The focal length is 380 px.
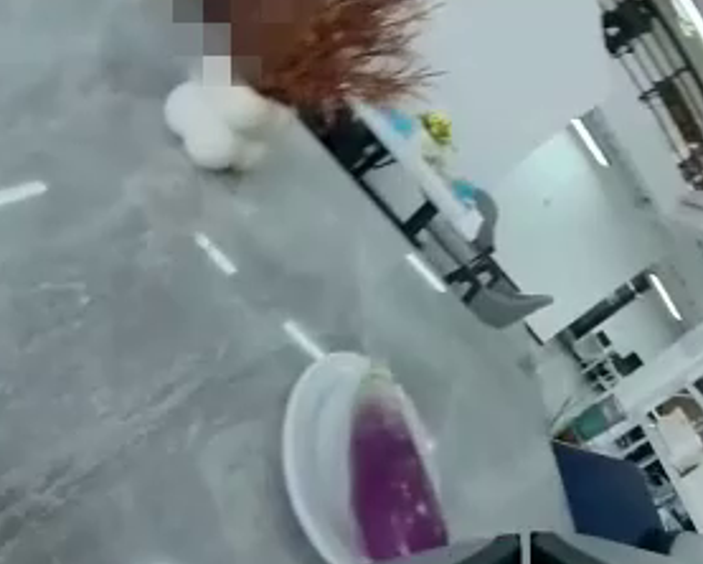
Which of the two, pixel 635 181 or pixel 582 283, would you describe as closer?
pixel 635 181

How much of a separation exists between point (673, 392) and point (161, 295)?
9.959 ft

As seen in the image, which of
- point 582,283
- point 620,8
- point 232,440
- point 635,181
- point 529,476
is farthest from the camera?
point 582,283

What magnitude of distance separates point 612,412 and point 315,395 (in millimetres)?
2720

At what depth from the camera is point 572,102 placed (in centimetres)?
262.1

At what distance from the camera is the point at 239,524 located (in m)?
0.178

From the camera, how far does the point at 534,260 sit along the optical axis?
5225 millimetres

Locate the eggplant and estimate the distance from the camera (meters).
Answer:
(389,489), 0.203 meters

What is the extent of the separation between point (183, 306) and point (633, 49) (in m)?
5.449

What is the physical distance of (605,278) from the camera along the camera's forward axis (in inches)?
196.63

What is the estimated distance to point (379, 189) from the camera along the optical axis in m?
2.960

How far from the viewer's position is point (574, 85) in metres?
2.575

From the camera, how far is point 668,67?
3.380m

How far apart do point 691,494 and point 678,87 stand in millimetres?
4678

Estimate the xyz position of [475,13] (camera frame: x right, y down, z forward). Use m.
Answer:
(0.744, -2.044, 2.594)

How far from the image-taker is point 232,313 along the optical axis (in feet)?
0.936

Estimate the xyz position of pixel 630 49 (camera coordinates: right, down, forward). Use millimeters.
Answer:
(2984, -3024, 3551)

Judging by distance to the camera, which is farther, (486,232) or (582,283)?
(582,283)
